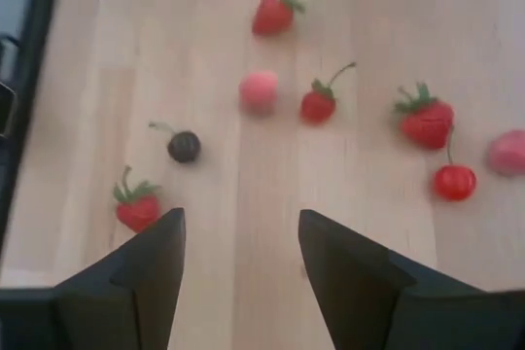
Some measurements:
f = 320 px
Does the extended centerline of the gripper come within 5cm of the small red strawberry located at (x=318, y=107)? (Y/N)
N
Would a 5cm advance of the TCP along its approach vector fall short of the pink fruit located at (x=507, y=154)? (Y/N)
Y
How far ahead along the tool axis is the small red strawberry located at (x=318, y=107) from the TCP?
around 14.6cm
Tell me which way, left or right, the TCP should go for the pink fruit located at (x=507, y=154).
right
